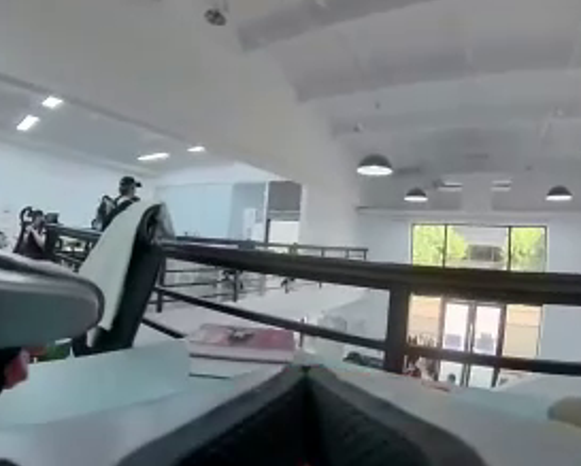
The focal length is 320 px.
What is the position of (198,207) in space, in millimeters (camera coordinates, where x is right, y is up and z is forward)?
(-2125, 580, 7309)

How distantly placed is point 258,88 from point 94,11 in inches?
99.36

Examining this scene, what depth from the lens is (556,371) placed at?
640 millimetres

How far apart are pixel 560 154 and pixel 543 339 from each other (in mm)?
4221

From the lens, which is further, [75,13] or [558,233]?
[558,233]

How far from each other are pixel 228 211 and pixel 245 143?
2634 mm

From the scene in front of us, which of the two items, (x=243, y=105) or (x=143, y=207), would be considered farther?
(x=243, y=105)

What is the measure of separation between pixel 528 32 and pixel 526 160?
11.564ft

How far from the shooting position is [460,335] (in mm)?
7568

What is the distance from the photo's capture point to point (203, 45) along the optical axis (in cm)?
360.3

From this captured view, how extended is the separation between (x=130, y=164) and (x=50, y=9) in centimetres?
536.8

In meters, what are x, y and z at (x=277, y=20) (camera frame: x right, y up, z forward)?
(-0.185, 2.737, 3.648)

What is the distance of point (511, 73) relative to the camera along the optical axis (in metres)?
3.65

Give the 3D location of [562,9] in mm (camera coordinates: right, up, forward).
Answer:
(3004, 2433, 2380)

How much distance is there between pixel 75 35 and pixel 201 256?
279.8 cm

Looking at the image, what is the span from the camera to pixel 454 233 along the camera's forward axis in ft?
23.43

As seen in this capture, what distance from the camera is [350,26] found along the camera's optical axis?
3570 mm

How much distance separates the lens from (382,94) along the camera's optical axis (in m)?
4.98

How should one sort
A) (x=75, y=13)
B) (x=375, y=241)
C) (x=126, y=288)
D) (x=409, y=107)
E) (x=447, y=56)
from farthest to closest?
(x=375, y=241)
(x=409, y=107)
(x=447, y=56)
(x=75, y=13)
(x=126, y=288)

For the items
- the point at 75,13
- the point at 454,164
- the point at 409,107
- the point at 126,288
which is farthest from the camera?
the point at 454,164

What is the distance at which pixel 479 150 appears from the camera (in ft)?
19.18

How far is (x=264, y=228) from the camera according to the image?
262.78 inches

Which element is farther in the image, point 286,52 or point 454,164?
point 454,164
